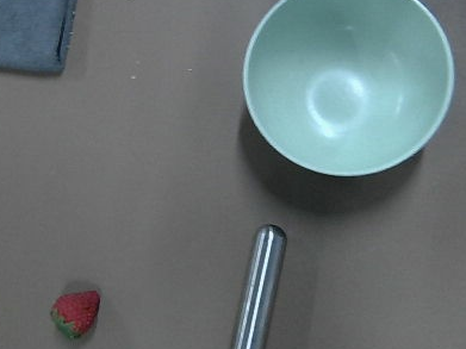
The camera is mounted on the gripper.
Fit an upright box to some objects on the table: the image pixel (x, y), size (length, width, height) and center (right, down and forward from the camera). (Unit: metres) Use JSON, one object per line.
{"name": "red strawberry", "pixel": [74, 315], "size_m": [0.031, 0.027, 0.030], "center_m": [-0.114, 0.102, 0.406]}

